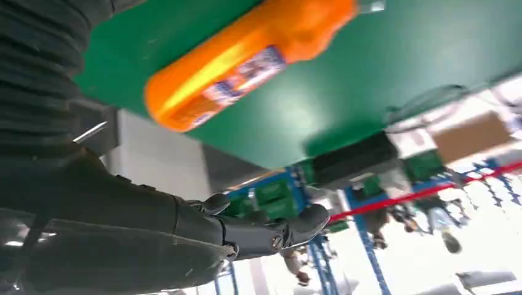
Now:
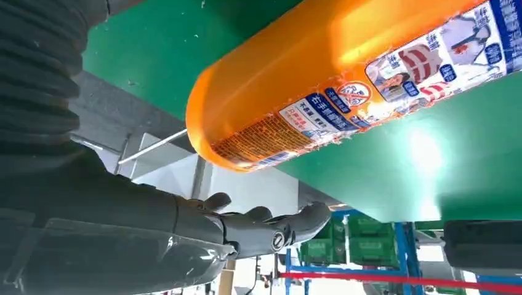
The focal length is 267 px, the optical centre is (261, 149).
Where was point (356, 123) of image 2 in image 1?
[239, 95]
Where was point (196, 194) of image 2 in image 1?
hidden
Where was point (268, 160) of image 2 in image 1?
[200, 121]
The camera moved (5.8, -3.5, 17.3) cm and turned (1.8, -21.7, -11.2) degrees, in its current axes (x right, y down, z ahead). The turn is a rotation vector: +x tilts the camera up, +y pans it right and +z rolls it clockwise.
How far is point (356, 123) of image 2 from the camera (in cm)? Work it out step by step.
In image 1: (239, 95)
Lens distortion: small
Corrected for the turn = (239, 95) rotated by (-1.8, 21.7, 11.2) degrees = (353, 108)
Parallax in y = 108 − 123 = -15 px
Pixels from centre = 108 − 149 = -41 px
Depth = (focal length × move down − pixels from centre × move ahead) / parallax = (267 × (-3.5) − (-41) × 17.3) / (-15) = (-934.5 − (-709.3)) / (-15) = -225.2 / (-15) = 15.0 cm
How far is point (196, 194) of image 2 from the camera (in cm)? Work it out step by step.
In image 1: hidden, so can't triangulate
Depth ≈ 108.0 cm
